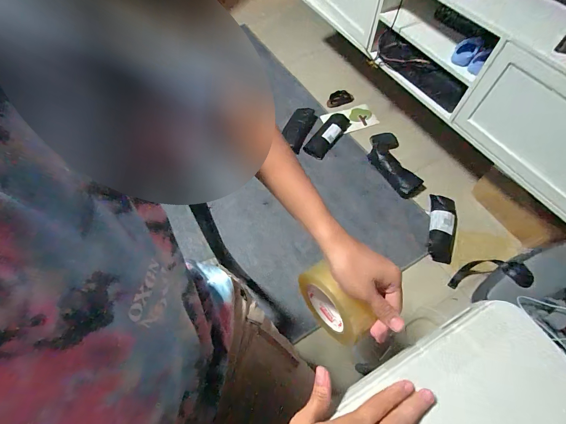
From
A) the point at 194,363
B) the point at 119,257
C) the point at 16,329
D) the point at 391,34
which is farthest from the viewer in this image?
the point at 391,34

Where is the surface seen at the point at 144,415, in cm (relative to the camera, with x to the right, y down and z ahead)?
(-13.7, 20.2, 28.6)

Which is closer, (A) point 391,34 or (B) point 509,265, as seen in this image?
(B) point 509,265

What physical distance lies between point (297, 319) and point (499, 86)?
102.1cm

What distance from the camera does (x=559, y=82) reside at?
2.581ft

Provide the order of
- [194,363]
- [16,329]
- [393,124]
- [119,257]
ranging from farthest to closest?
1. [393,124]
2. [194,363]
3. [119,257]
4. [16,329]

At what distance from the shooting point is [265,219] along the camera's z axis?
1.20m

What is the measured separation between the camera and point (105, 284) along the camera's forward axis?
0.21 m

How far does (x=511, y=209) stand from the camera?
1194 millimetres

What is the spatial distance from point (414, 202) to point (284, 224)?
59.2 centimetres

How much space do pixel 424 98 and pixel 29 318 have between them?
53.20 inches

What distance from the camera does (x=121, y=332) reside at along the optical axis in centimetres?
23.6

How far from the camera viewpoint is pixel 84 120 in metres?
0.35

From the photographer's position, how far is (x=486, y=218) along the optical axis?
125.9 centimetres

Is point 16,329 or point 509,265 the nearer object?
point 16,329

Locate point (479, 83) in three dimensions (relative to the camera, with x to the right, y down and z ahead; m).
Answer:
(0.662, -0.432, 0.971)

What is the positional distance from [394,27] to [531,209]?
0.90 metres

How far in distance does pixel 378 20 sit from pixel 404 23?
0.374 ft

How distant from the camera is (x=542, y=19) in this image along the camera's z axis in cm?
90.1

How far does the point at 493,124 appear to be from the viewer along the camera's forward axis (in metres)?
0.99

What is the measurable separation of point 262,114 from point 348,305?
0.27m

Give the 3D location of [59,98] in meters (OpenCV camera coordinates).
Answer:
(-0.252, -0.128, 0.325)
